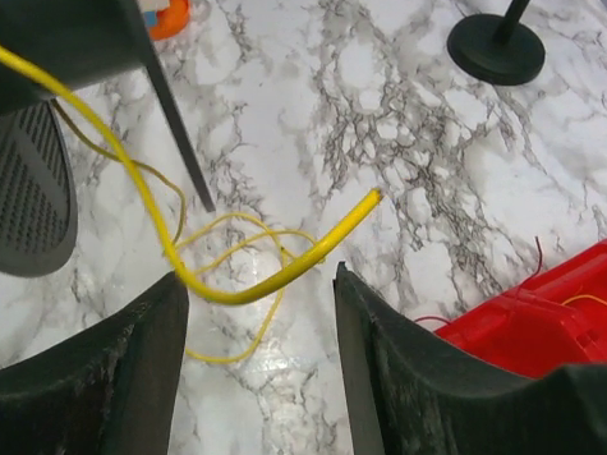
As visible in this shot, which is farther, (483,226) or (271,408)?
(483,226)

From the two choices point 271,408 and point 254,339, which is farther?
point 254,339

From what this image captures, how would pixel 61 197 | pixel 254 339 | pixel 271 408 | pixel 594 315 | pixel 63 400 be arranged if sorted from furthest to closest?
pixel 594 315 → pixel 254 339 → pixel 271 408 → pixel 61 197 → pixel 63 400

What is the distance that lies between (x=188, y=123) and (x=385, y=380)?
0.444m

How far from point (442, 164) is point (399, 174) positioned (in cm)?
4.7

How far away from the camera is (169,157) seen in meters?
0.462

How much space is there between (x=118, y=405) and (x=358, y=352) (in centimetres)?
4.7

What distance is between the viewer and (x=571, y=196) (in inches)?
19.21

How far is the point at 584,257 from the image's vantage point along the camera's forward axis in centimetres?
41.0

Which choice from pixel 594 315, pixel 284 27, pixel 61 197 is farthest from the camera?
pixel 284 27

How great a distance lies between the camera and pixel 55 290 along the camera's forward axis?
385 mm

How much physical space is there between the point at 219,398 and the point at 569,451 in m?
0.348

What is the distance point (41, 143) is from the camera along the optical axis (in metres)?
0.189

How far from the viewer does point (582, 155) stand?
517 millimetres

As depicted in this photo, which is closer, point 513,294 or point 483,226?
point 513,294

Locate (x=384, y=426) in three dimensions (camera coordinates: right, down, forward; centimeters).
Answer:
(1.3, 3.1, 8.0)

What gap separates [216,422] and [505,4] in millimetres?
604

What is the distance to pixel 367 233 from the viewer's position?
0.442 metres

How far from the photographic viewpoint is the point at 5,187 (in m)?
0.150

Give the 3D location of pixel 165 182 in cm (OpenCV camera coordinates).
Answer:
(-12.4, -4.1, 44.6)

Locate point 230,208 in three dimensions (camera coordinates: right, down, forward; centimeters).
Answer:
(-6.4, -1.6, 44.0)

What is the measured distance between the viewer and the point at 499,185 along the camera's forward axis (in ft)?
1.592

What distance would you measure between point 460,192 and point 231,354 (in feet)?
0.848
